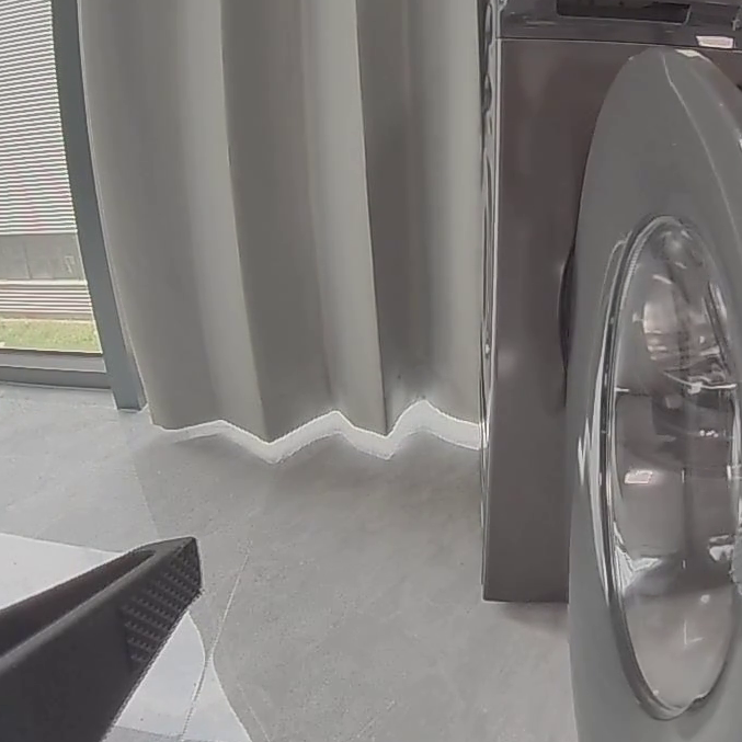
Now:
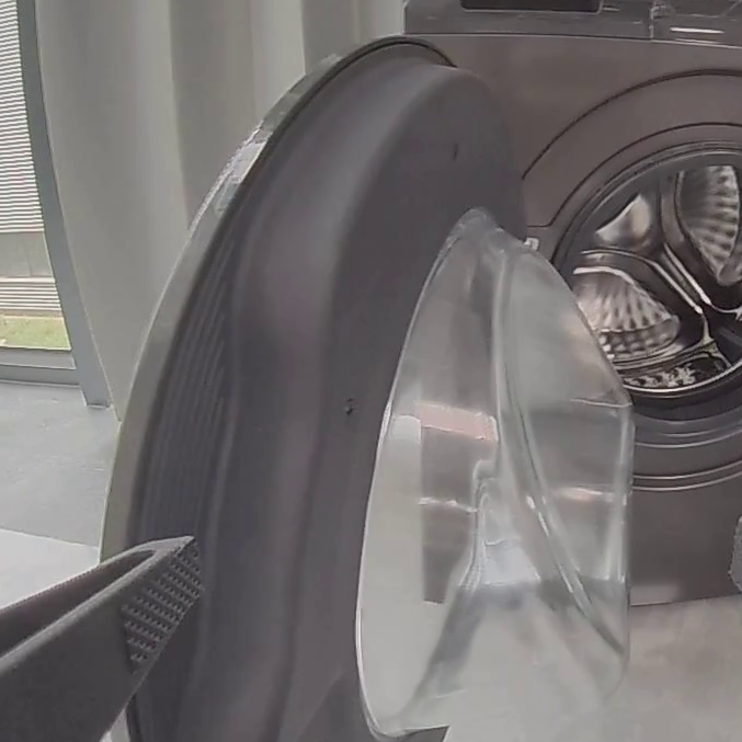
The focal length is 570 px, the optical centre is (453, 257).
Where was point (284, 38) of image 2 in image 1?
[337, 37]
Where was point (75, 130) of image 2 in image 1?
[116, 129]
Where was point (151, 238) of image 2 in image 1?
[194, 238]
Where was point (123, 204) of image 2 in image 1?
[164, 204]
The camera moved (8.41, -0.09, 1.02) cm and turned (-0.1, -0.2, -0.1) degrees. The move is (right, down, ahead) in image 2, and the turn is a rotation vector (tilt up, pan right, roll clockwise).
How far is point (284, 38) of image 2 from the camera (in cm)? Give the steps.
Match in image 1: (337, 37)
Lens distortion: too large to triangulate
Estimated depth ≈ 83.6 cm
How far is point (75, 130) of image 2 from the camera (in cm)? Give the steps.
Match in image 1: (116, 129)
Lens distortion: too large to triangulate
Estimated depth ≈ 86.4 cm
